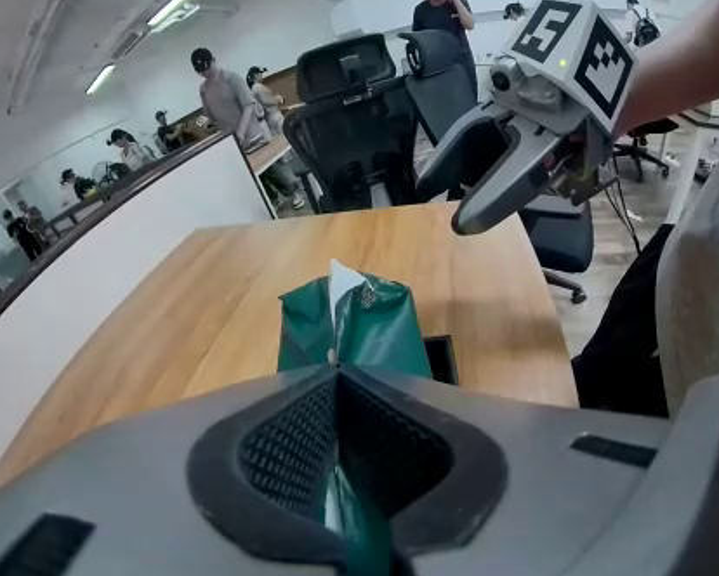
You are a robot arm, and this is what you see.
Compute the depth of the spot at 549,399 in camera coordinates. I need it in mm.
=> Close to 264 millimetres.
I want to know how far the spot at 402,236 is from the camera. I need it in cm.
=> Approximately 52.8 centimetres.
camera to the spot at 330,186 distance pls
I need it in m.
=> 0.991 metres from the camera.
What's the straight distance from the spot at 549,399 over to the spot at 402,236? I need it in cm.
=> Looks like 37.5 centimetres.
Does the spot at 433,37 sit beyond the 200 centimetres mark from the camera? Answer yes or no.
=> no
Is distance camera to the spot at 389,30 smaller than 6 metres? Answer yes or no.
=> yes
